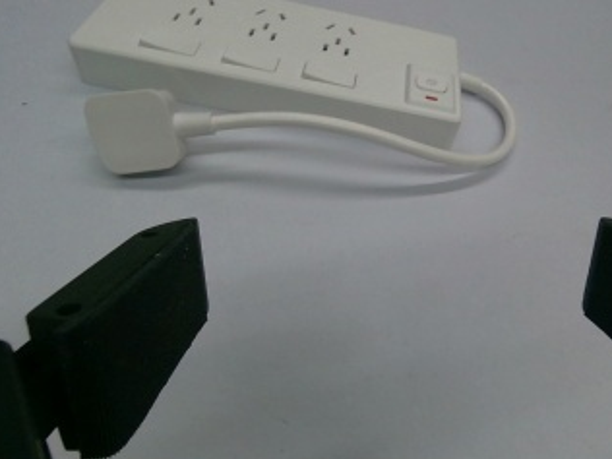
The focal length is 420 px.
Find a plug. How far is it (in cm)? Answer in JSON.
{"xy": [138, 130], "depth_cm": 18.9}
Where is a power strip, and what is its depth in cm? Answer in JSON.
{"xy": [243, 55], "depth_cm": 23.0}
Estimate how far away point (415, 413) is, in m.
0.164
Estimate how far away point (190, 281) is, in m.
0.088
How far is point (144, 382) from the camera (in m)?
0.073
